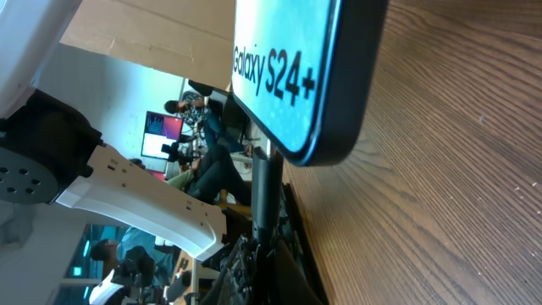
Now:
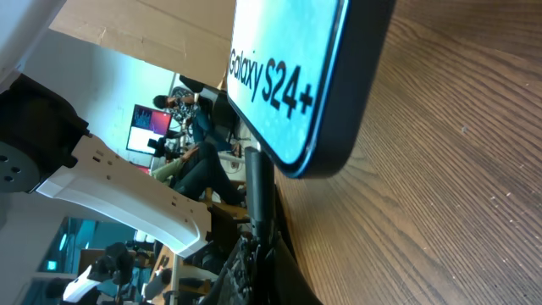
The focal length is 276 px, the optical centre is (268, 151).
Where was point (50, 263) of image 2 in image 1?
[75, 269]
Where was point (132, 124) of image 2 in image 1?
[145, 131]
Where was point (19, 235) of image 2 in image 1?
[46, 243]
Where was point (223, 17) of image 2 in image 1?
[228, 19]
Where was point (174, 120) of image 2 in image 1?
[185, 124]
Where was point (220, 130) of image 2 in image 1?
[231, 131]
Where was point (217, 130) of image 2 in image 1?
[228, 132]
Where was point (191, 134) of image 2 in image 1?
[203, 137]
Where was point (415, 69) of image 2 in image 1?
[426, 58]
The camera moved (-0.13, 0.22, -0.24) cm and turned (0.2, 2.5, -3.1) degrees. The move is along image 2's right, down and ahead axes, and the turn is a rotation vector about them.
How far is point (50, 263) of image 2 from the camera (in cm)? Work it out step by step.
Same point in image 1: (75, 269)
Lens distortion: small
Corrected for the turn = (75, 269) rotated by (-0.2, -2.5, 3.1) degrees = (50, 263)
Disparity in x = 50 - 50 = 0 px, too small to triangulate
Estimated depth ≈ 359.2 cm
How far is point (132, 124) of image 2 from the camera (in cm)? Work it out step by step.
Same point in image 1: (145, 131)
Lens distortion: small
Corrected for the turn = (145, 131) rotated by (-0.2, -2.5, 3.1) degrees = (132, 124)
Disparity in x = 132 - 132 = 0 px, too small to triangulate
Estimated depth ≈ 269.0 cm
